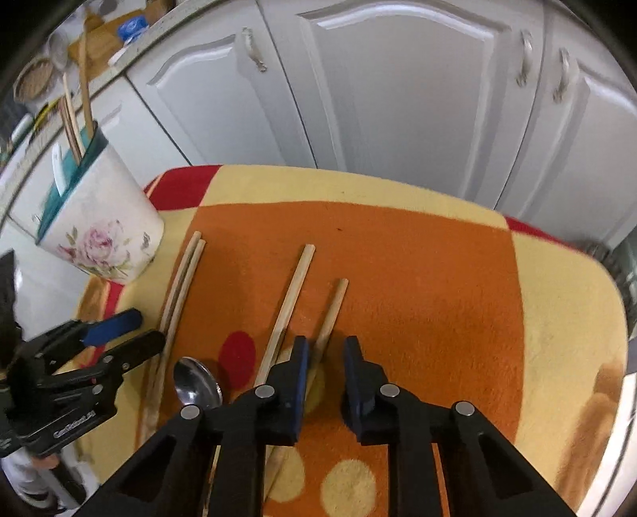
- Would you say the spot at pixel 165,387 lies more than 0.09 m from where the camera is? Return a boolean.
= True
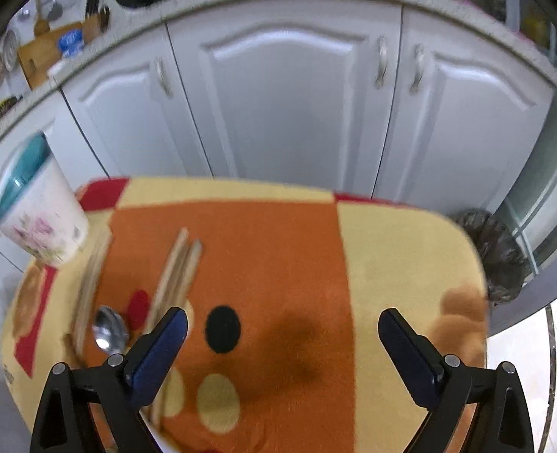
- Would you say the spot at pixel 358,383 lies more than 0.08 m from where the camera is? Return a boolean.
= True
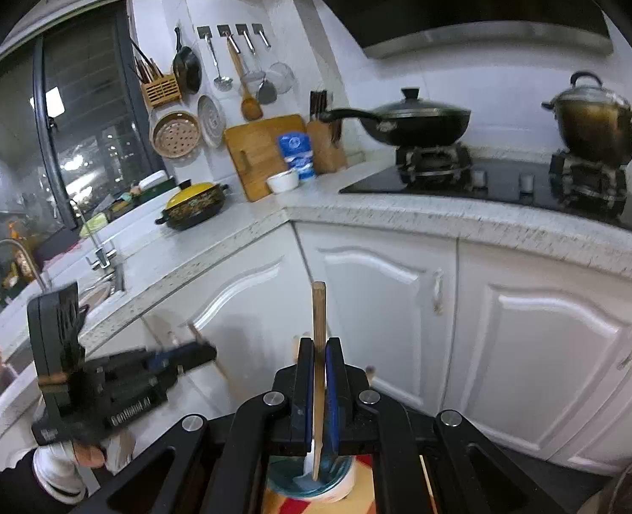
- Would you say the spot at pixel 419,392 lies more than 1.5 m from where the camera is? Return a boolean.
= False
